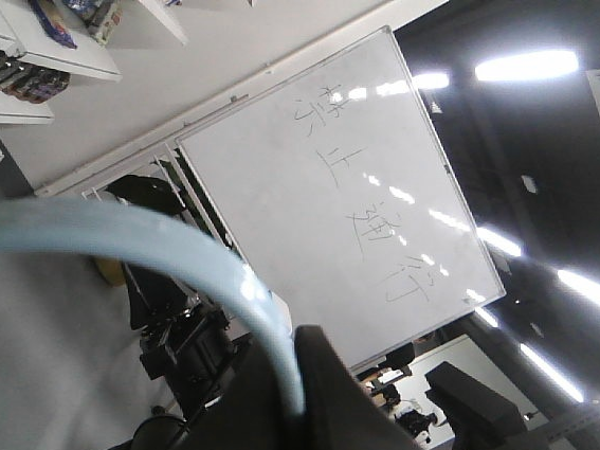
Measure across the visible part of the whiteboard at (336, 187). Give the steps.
True span ~ 117.3 cm
Edges: (282, 83), (413, 336)
Span in the image = sqrt((413 - 282)**2 + (336 - 83)**2) = 285 px
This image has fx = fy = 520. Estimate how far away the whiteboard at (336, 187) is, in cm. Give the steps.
Distance = focal length * true span / span in the image = 520 * 117.3 / 285 = 214.0 cm
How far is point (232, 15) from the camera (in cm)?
217.0
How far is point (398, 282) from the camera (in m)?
2.17
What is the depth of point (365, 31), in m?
2.32
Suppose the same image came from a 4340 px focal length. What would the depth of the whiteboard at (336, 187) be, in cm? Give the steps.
Distance = focal length * true span / span in the image = 4340 * 117.3 / 285 = 1786.3 cm
